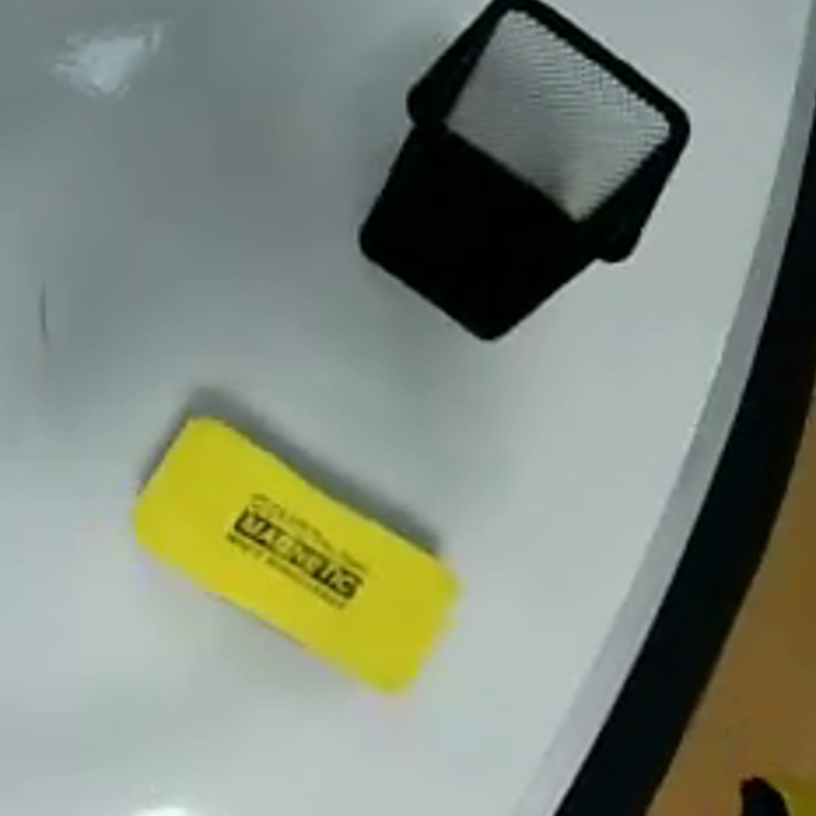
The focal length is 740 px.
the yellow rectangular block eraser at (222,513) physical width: 4.5 centimeters.
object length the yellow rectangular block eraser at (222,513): 10.9 centimeters.
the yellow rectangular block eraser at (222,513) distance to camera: 24.0 centimeters.
